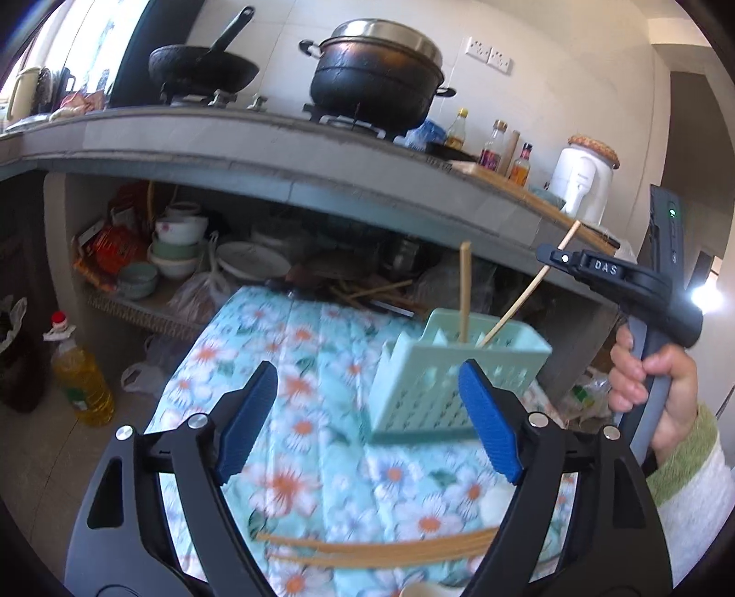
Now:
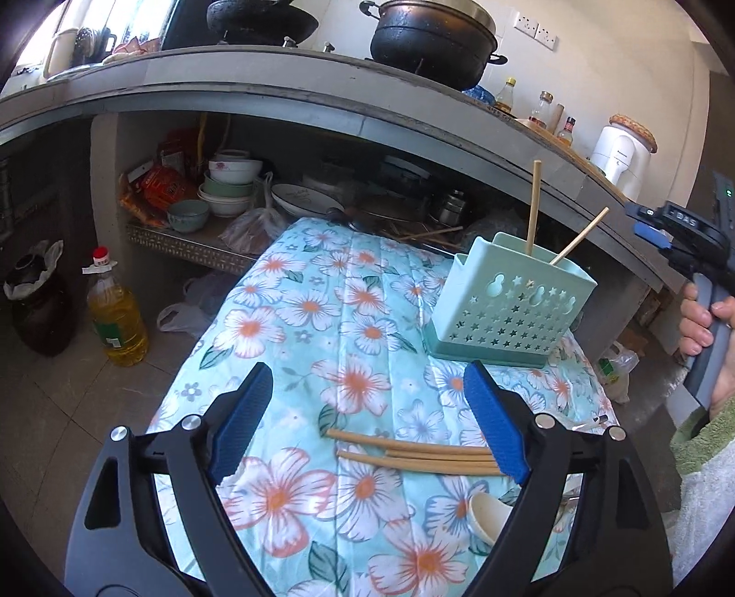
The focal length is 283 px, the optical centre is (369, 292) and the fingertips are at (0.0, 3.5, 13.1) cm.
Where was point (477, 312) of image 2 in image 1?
[410, 403]
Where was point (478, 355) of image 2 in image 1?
[419, 438]
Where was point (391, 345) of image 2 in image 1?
[323, 439]
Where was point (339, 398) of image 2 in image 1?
[268, 501]
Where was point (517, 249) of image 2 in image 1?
[451, 335]
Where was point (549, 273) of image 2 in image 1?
[489, 357]
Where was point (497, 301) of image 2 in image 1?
[432, 391]
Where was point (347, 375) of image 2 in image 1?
[275, 478]
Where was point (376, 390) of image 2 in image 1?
[306, 489]
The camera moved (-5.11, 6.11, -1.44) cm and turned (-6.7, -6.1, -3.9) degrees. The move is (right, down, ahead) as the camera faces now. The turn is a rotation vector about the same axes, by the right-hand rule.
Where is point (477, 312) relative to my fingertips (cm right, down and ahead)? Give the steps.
Match in image 1: (410, 403)
Lens distortion: too large to triangulate
Depth by eye ≈ 27.9 cm
Right of the camera ≈ 11.2 cm
Down from the camera ≈ 2.1 cm
From the fingertips = (right, down, depth) − fingertips = (11.2, 2.1, 27.9) − (0.0, 3.5, 13.1) = (11.2, -1.4, 14.8) cm
Would the fingertips close on that exact spot? no
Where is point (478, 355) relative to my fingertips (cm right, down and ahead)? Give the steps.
Match in image 1: (419, 438)
Lens distortion: too large to triangulate
Depth by eye ≈ 31.1 cm
Right of the camera ≈ 12.9 cm
Down from the camera ≈ 7.5 cm
From the fingertips = (right, down, depth) − fingertips = (12.9, 7.5, 31.1) − (0.0, 3.5, 13.1) = (12.9, 4.0, 18.0) cm
Would the fingertips close on that exact spot? no
